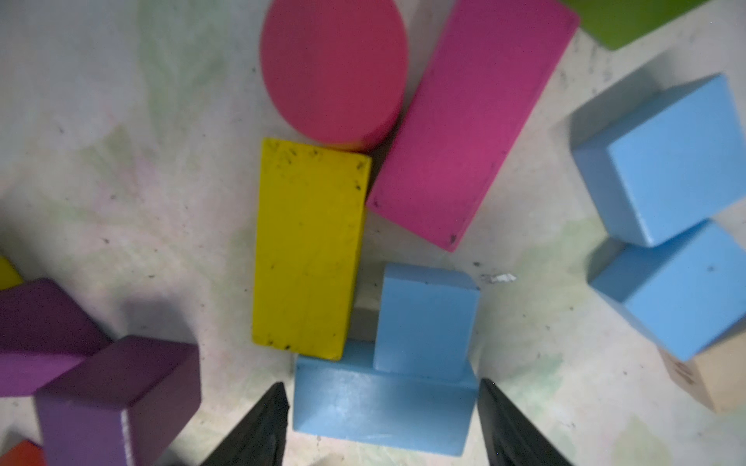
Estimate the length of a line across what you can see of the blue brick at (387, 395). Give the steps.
Real span ≈ 5.8 cm
Opposite edges: (295, 381), (472, 409)
Span in the image = √((472 − 295)² + (409 − 381)²) = 179 px
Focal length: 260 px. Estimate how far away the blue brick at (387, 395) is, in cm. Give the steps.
Distance from the camera = focal length × real span ÷ span in the image = 260 × 5.8 ÷ 179 = 8.4 cm
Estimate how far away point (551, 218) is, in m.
0.085
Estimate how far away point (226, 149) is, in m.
0.086
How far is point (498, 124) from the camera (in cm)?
6.5
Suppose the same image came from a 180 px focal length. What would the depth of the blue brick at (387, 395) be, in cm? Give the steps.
Distance from the camera = focal length × real span ÷ span in the image = 180 × 5.8 ÷ 179 = 5.8 cm
